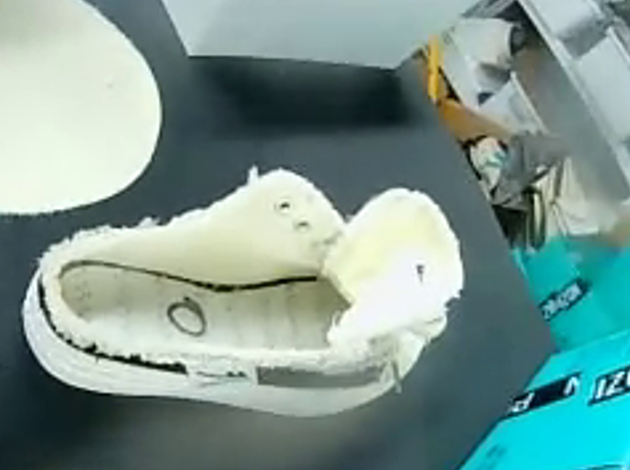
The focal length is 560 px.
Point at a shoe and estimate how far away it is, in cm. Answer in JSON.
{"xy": [243, 298], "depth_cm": 34.8}
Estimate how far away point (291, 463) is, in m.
0.339
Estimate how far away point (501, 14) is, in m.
2.184
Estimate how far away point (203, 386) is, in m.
0.284
